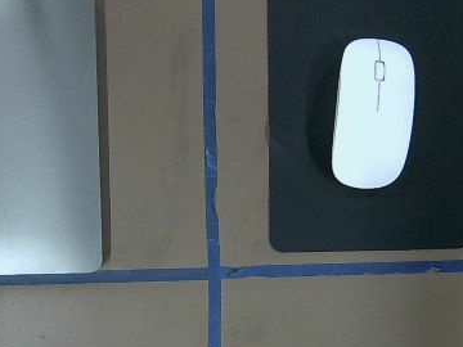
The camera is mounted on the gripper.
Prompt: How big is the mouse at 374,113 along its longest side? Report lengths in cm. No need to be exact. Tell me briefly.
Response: Tip to tip, the mouse at 374,113 measures about 11cm.

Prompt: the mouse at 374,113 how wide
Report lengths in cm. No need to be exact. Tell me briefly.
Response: The physical width of the mouse at 374,113 comes out to 6cm.

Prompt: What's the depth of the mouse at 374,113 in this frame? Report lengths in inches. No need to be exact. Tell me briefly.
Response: The z-distance from the camera to the mouse at 374,113 is 18in.

